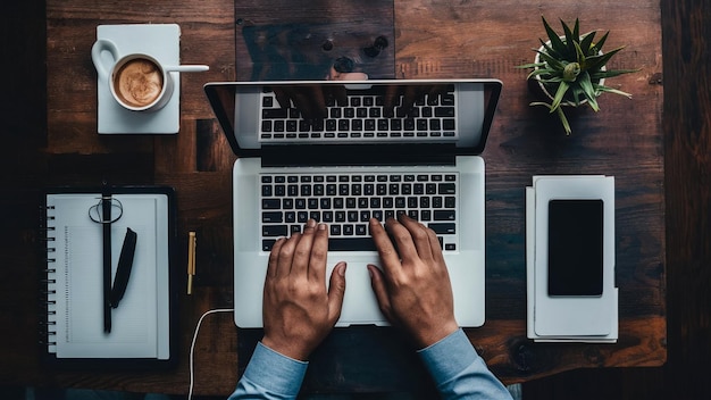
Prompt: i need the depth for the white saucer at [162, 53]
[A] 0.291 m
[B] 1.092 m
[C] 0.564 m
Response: B

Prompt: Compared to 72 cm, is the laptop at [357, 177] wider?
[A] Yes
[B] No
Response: B

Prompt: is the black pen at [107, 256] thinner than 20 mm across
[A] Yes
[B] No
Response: A

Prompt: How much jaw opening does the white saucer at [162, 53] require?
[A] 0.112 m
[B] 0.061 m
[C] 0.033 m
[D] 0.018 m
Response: A

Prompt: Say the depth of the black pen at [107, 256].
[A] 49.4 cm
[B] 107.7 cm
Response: B

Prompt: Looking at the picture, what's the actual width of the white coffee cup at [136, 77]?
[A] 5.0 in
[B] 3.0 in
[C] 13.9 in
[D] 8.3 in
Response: B

